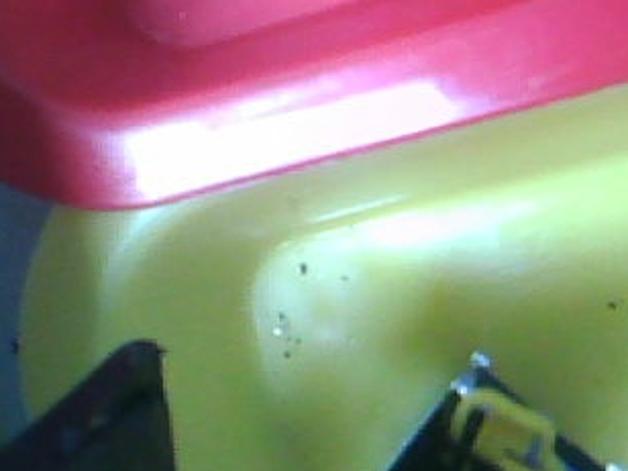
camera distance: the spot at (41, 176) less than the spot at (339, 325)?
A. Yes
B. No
A
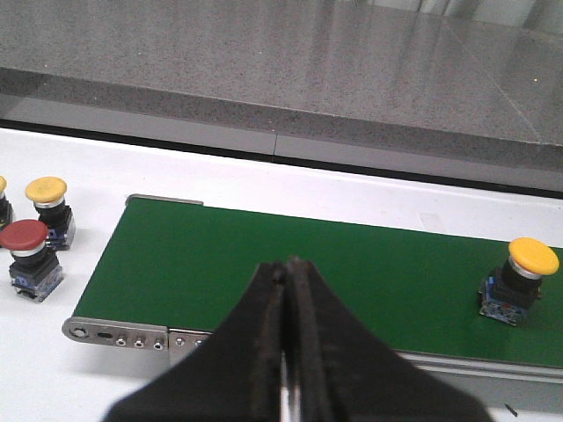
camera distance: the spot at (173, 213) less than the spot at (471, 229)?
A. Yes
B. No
A
